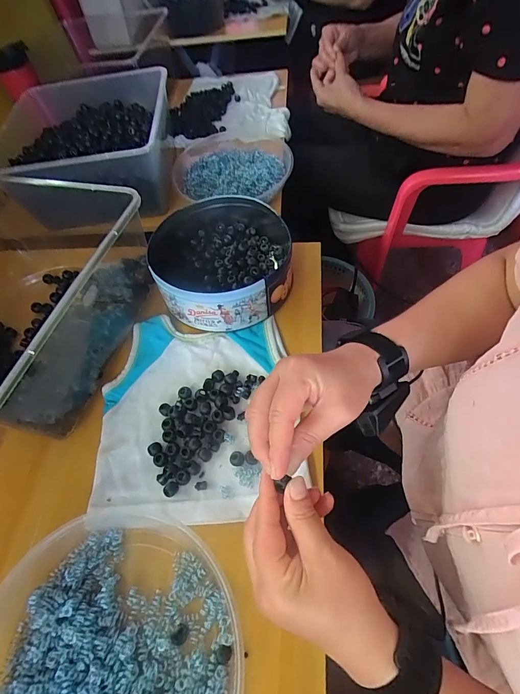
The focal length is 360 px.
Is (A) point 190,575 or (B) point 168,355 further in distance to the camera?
(B) point 168,355

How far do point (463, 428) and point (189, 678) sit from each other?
0.304 metres

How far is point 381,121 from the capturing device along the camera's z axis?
0.633 m

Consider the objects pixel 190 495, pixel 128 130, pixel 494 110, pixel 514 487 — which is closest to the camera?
pixel 514 487

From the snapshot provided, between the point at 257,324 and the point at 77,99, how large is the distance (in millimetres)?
626

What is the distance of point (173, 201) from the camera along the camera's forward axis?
0.656 metres

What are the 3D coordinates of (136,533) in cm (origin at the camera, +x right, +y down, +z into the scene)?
(-12.6, 19.1, 36.5)

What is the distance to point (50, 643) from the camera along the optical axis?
305mm

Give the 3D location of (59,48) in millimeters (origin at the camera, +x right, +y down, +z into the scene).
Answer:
(-459, -682, 816)

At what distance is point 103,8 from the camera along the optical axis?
0.923 metres

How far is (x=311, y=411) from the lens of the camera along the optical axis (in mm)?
293

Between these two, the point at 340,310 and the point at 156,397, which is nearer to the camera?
the point at 156,397

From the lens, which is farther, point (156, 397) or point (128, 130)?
point (128, 130)

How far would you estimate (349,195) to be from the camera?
0.891 metres

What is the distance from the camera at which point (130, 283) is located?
0.480m

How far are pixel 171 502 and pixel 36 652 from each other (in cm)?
15.5

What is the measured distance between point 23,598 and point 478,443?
41.5cm

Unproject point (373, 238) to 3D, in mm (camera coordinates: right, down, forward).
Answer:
(261, -251, 824)

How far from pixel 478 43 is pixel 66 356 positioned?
0.726m

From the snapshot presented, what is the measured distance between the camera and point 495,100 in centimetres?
52.9

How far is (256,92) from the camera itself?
86.4 cm

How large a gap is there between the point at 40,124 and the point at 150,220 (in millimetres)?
336

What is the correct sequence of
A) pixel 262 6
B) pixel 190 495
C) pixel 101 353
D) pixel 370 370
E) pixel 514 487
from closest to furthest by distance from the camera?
pixel 514 487, pixel 370 370, pixel 190 495, pixel 101 353, pixel 262 6
